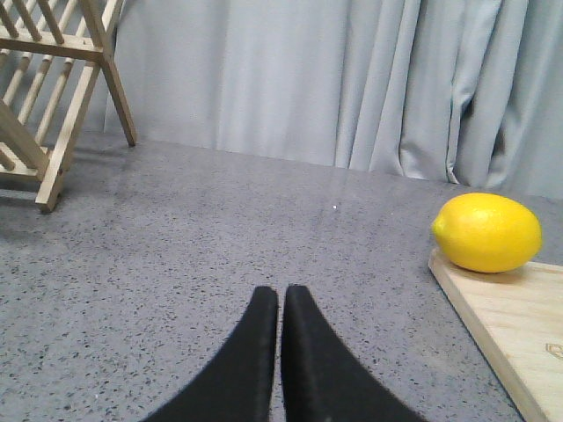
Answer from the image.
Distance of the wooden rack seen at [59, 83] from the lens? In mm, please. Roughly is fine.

Approximately 473 mm.

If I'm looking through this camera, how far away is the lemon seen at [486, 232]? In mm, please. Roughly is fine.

Approximately 333 mm.

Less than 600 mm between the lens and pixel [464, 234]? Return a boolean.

True

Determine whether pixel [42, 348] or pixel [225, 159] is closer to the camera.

Pixel [42, 348].

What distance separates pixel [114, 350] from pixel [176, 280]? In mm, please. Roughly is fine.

Approximately 80 mm.

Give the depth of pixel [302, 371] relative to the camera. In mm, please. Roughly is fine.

Approximately 78 mm.

